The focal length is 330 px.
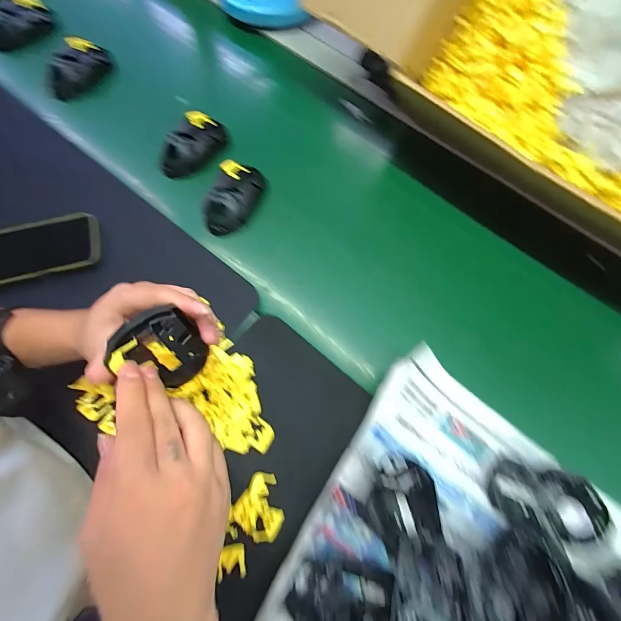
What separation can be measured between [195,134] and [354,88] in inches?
11.18

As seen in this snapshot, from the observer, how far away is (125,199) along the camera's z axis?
1.554ft

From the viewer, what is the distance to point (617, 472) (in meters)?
0.609

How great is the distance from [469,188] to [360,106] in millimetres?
232

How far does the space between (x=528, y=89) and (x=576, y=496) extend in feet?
1.650

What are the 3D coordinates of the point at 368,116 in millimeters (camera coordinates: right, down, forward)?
(100, -334, 566)

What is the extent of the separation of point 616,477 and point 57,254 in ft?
3.352

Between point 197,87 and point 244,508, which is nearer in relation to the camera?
point 244,508

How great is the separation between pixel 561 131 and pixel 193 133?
1.714 feet

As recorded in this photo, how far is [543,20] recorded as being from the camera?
41.9 centimetres

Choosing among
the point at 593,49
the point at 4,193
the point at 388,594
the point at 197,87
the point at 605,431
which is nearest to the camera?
the point at 388,594

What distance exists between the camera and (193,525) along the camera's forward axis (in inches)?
7.68

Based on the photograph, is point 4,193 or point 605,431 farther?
point 605,431

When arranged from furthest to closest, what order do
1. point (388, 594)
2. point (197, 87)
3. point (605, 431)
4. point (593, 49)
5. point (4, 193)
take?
point (197, 87) > point (605, 431) > point (4, 193) > point (593, 49) > point (388, 594)

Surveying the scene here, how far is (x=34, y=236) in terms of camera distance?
46.1cm

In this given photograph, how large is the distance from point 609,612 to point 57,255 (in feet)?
2.376

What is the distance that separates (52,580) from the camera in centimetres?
22.7

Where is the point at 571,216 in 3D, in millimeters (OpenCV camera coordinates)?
(387, -139, 489)

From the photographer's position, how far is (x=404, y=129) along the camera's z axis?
1.811 ft

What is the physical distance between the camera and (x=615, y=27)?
0.399 m

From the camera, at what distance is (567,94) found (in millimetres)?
435

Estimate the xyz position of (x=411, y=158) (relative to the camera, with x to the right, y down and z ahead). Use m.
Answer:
(0.172, -0.259, 0.563)

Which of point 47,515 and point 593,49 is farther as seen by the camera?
point 593,49
